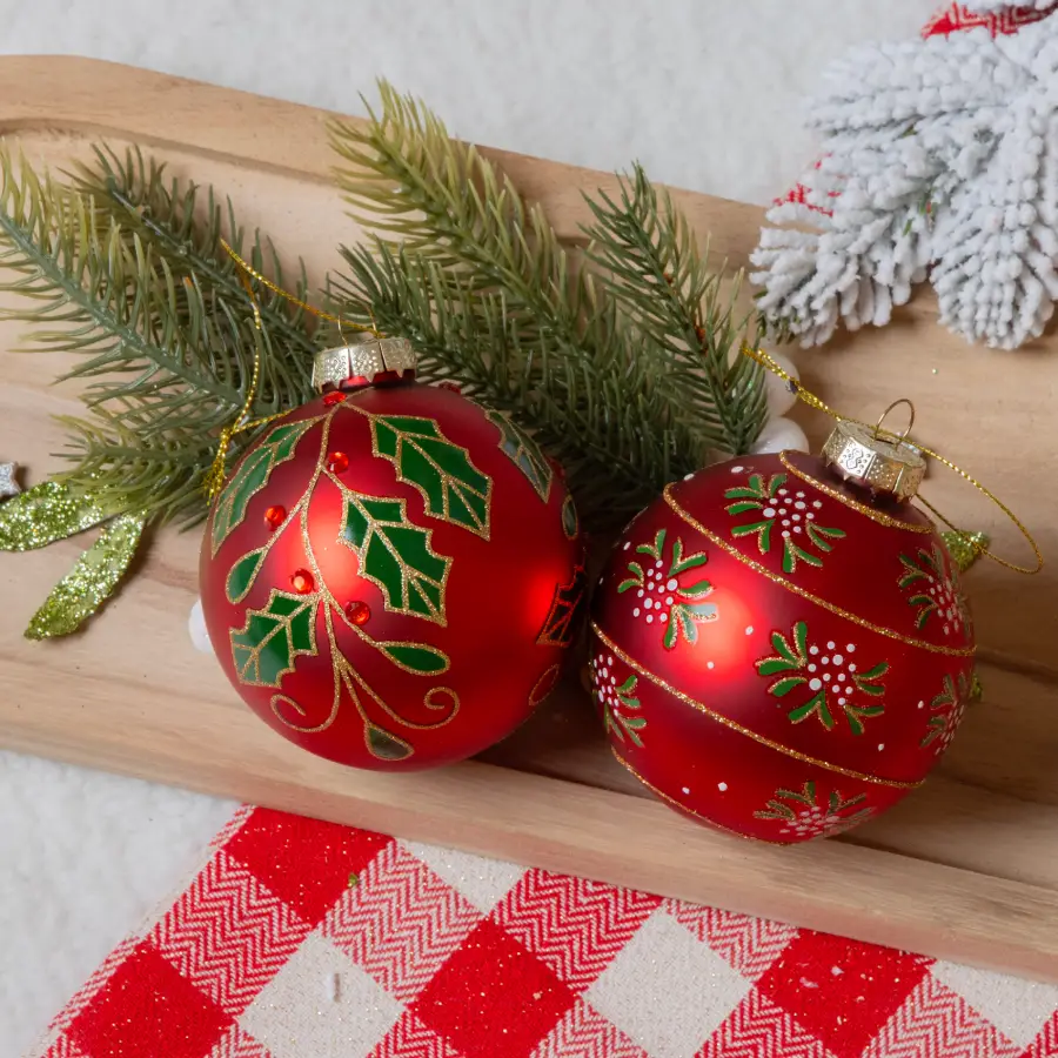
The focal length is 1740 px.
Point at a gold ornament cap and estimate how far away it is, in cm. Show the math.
Pixel: (876, 456)
Opposite edges: (828, 437), (924, 476)
Size in the image = √((924 − 828)² + (476 − 437)²) = 104 px
True size ≈ 2.2 cm
Depth = focal length × true size ÷ size in the image = 1740 × 2.2 ÷ 104 = 36.8 cm
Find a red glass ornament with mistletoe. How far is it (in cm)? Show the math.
Pixel: (390, 568)
Opposite edges: (373, 342), (408, 769)
Size in the image = √((408 − 373)² + (769 − 342)²) = 428 px
True size ≈ 8.8 cm
Depth = focal length × true size ÷ size in the image = 1740 × 8.8 ÷ 428 = 35.8 cm
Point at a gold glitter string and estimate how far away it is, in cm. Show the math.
Pixel: (918, 447)
Opposite edges: (744, 346), (1043, 562)
Size in the image = √((1043 − 744)² + (562 − 346)²) = 369 px
True size ≈ 8.5 cm
Depth = focal length × true size ÷ size in the image = 1740 × 8.5 ÷ 369 = 40.1 cm
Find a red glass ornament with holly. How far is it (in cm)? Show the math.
Pixel: (784, 640)
Opposite edges: (700, 819), (876, 432)
Size in the image = √((876 − 700)² + (819 − 432)²) = 425 px
True size ≈ 8.8 cm
Depth = focal length × true size ÷ size in the image = 1740 × 8.8 ÷ 425 = 36.0 cm
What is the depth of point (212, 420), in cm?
40.7
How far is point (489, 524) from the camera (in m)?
0.35
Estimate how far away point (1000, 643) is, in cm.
43.2
